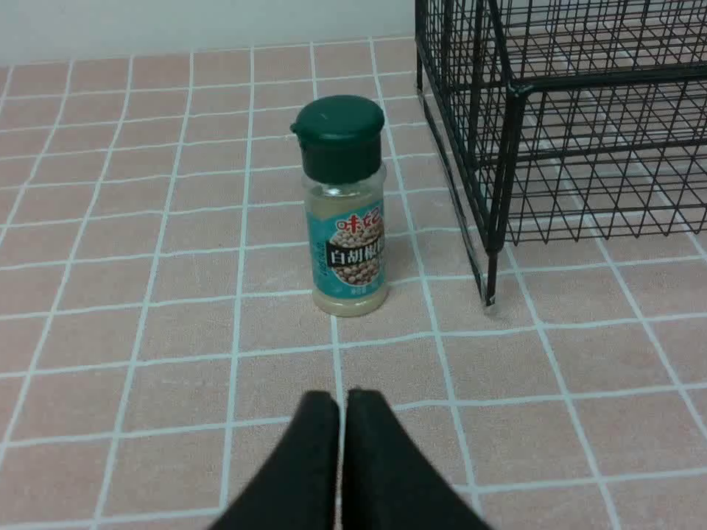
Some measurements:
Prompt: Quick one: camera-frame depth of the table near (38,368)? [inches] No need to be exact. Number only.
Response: 12

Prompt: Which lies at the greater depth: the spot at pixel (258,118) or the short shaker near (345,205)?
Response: spot at pixel (258,118)

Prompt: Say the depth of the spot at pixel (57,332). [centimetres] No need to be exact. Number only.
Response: 32

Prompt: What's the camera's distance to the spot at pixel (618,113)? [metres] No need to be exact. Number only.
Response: 0.46

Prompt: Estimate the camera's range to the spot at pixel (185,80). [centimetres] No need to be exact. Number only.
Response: 52

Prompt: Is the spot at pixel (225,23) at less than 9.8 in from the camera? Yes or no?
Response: no

